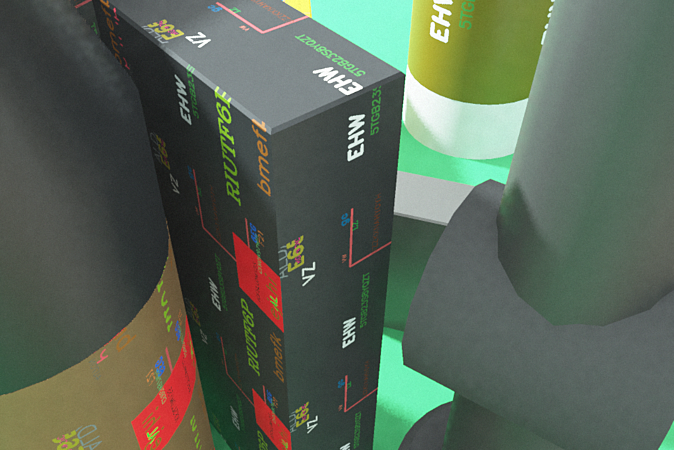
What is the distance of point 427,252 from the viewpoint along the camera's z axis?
0.963 ft

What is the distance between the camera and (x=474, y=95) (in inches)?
15.89

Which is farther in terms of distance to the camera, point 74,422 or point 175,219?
point 175,219

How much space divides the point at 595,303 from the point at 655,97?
48 mm

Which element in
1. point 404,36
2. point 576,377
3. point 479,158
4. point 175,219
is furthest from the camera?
point 404,36

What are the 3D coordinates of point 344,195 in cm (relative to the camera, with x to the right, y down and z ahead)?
(0.2, -0.7, 16.4)

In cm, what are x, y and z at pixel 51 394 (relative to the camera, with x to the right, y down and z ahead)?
(-5.7, 3.4, 13.8)

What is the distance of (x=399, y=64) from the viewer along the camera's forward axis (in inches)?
20.41

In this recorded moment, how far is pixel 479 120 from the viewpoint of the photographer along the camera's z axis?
16.33 inches

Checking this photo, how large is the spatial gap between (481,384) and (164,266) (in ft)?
0.26

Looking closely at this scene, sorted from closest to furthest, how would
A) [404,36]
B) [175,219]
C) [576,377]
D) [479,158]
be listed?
[576,377], [175,219], [479,158], [404,36]

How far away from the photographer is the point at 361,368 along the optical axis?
8.68 inches

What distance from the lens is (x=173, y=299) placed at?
16.5cm

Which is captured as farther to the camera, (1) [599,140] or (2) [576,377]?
(2) [576,377]

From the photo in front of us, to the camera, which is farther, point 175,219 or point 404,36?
point 404,36

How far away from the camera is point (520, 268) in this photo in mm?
156

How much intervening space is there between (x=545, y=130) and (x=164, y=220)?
8.6cm

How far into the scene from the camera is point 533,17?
1.225 ft

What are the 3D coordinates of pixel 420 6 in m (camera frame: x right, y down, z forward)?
(0.048, -0.125, 0.397)

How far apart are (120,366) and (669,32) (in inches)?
4.85

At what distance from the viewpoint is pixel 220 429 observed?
11.32 inches

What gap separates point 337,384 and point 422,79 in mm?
251
